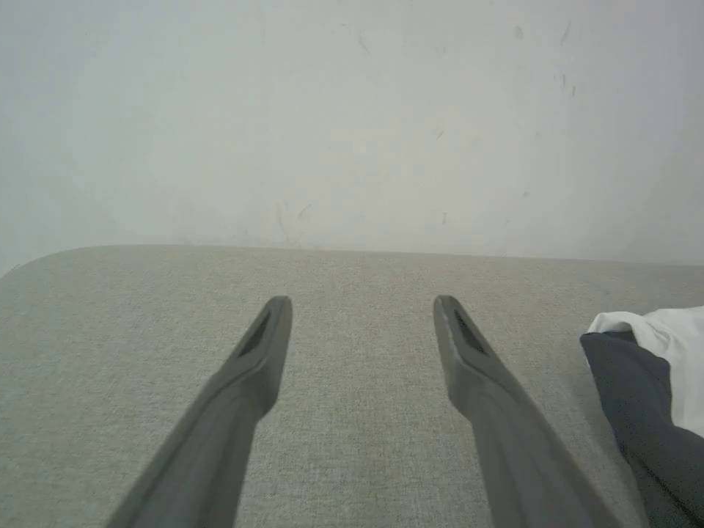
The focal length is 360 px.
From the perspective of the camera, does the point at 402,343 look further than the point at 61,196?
No

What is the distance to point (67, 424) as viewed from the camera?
225 millimetres

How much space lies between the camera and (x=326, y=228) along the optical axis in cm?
58.2

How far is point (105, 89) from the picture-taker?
475 millimetres

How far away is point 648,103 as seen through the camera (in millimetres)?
471

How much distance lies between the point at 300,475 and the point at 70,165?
569 millimetres

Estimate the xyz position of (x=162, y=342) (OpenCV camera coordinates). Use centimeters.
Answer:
(-14.4, 6.0, 28.5)

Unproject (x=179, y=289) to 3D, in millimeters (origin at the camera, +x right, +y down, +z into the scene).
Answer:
(-164, 24, 353)

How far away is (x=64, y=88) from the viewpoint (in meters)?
0.47

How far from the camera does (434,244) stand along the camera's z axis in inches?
23.42

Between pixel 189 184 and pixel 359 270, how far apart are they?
1.047 ft

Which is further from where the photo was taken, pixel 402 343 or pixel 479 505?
pixel 402 343

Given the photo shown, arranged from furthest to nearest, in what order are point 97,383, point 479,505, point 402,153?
point 402,153, point 97,383, point 479,505

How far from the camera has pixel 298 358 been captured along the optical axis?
0.880 ft

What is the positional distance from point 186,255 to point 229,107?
0.21 meters

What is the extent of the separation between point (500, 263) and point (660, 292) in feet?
0.55

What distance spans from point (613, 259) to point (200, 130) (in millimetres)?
703

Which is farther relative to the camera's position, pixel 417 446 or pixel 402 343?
pixel 402 343

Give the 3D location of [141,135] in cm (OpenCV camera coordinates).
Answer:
(-29.2, -17.8, 50.8)

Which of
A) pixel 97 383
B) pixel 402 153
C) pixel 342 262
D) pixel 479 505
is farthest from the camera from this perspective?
pixel 402 153

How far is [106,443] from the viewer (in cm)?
21.5

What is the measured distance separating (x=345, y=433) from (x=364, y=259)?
224 millimetres

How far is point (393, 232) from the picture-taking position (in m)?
0.58
